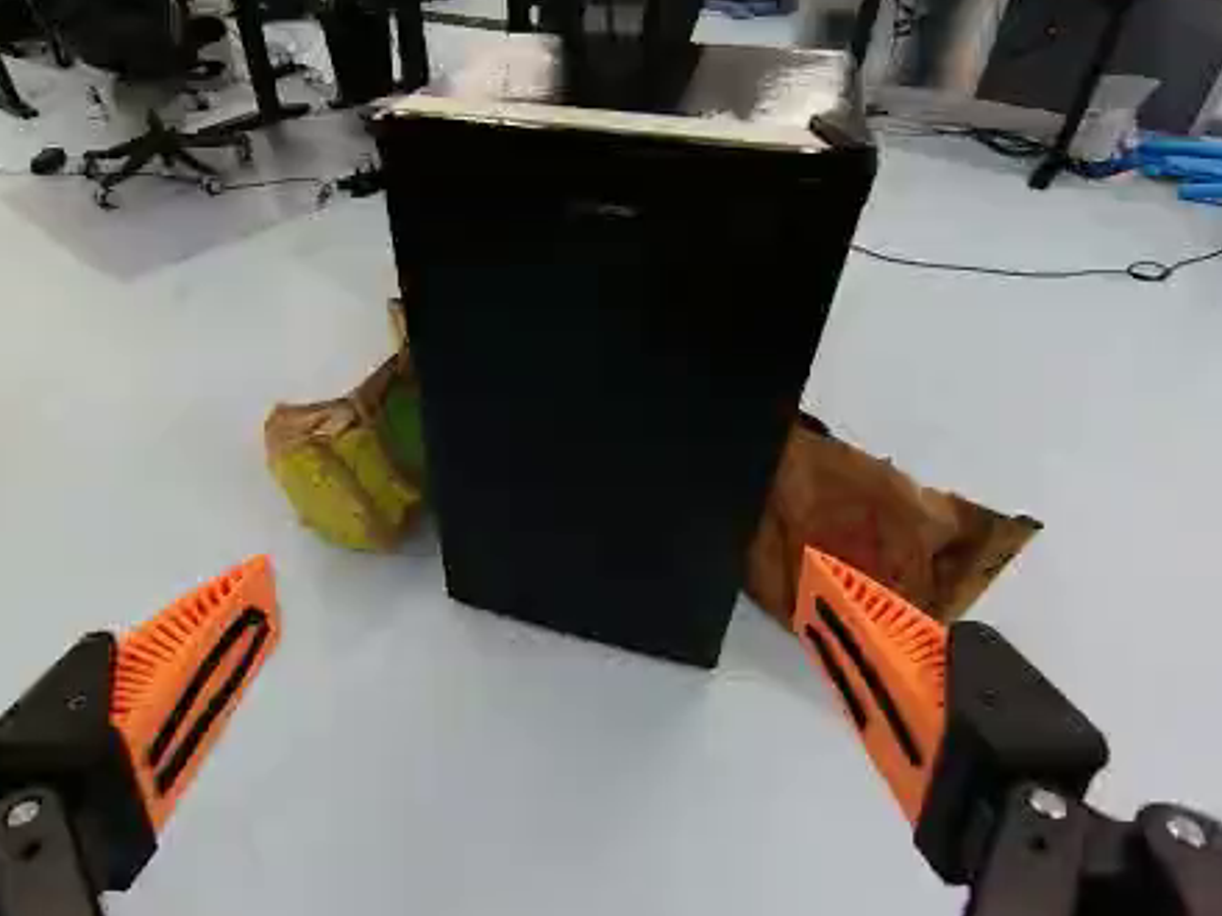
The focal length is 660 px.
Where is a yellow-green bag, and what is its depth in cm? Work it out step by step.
Position in the image: (352, 458)
Edge pixels: (332, 398), (404, 533)
Size in the image = sqrt((404 - 332)^2 + (533 - 398)^2) = 153 px
Actual size: about 29.4 cm
Distance = focal length * actual size / size in the image = 660 * 29.4 / 153 = 126.8 cm
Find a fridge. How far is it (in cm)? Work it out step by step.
Position in the image: (611, 354)
Edge pixels: (411, 342), (812, 360)
Size in the image = sqrt((812 - 411)^2 + (360 - 342)^2) = 401 px
Actual size: about 45.1 cm
Distance = focal length * actual size / size in the image = 660 * 45.1 / 401 = 74.2 cm
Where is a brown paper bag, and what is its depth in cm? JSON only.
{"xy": [886, 527], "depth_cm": 97.9}
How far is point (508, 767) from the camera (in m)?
0.94
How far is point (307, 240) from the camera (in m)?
2.23
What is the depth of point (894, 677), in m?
0.13
